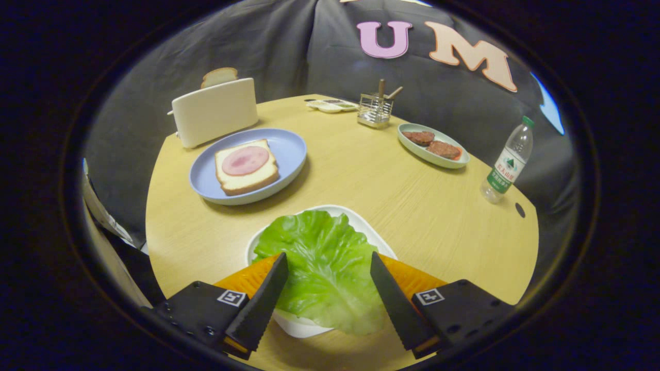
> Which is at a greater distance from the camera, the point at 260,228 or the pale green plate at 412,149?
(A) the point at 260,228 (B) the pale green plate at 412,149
B
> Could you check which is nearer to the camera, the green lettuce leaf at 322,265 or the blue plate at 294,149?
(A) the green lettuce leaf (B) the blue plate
A
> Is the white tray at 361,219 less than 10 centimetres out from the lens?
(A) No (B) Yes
A
